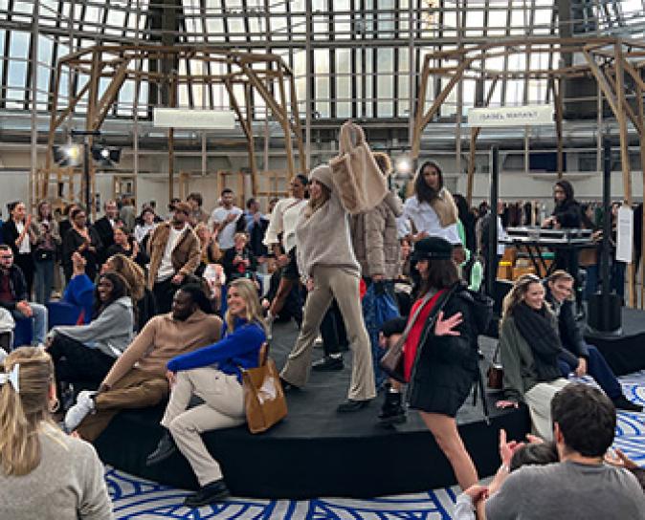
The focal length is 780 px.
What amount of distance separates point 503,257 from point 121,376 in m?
8.32

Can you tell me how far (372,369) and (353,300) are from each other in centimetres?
42

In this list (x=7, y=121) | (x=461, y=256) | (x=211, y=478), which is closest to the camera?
(x=211, y=478)

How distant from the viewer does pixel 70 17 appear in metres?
18.9

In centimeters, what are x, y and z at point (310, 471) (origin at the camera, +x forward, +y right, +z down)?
(404, -6, 109)

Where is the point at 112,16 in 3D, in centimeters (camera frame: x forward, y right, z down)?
(2123, -569, -660)

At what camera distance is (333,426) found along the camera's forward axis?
4.20 metres

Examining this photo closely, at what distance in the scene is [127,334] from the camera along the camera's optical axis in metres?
5.11

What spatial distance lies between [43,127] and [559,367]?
17096 millimetres

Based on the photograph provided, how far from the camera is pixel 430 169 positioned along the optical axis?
557 centimetres

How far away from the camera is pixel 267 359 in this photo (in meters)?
4.16

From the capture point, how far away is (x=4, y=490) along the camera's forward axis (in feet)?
6.50

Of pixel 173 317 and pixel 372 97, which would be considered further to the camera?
pixel 372 97

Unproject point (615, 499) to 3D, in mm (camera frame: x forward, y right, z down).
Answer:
(1938, 726, 593)

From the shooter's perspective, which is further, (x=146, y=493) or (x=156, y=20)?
(x=156, y=20)

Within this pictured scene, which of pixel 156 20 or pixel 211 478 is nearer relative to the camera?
pixel 211 478

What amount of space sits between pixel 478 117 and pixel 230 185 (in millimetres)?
9568

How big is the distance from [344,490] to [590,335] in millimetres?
3593

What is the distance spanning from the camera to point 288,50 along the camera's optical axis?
69.1ft

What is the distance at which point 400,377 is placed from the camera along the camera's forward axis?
3572 mm

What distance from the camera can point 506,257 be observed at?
11.6 metres

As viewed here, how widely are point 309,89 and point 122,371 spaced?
1577 cm

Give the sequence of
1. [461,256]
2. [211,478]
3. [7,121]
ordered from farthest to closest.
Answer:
1. [7,121]
2. [461,256]
3. [211,478]
